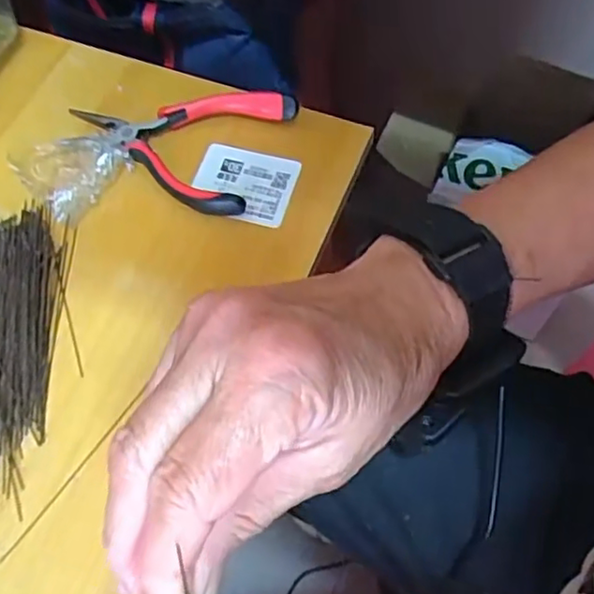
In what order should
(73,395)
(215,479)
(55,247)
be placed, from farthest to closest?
(55,247)
(73,395)
(215,479)

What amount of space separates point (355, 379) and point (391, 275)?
5.3cm

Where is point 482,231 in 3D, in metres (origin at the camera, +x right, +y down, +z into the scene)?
(0.065, -0.023, 0.222)

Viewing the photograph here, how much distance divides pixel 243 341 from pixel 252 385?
0.01 metres

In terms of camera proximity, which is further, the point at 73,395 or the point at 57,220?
the point at 57,220

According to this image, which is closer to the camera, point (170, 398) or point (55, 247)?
point (170, 398)

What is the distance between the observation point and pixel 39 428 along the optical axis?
1.025 ft

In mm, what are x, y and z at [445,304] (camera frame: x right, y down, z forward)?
(50, 3, 213)

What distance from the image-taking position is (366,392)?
0.18 metres

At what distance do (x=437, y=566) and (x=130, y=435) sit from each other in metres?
0.27

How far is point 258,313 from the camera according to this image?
0.17 m

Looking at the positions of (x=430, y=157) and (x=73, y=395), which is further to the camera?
(x=430, y=157)

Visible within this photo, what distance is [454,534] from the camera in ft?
1.18

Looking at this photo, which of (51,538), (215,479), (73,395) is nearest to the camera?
(215,479)

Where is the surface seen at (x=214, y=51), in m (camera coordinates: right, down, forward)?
(-0.079, -0.233, 0.604)

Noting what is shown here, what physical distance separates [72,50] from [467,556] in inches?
15.91

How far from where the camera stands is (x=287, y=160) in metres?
0.38

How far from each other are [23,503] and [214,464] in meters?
0.18

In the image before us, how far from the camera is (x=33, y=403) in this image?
31.6cm

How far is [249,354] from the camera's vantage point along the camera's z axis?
16.5 cm

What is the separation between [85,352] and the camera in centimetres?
32.9

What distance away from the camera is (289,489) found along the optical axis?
7.34 inches

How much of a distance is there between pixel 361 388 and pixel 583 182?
0.13m
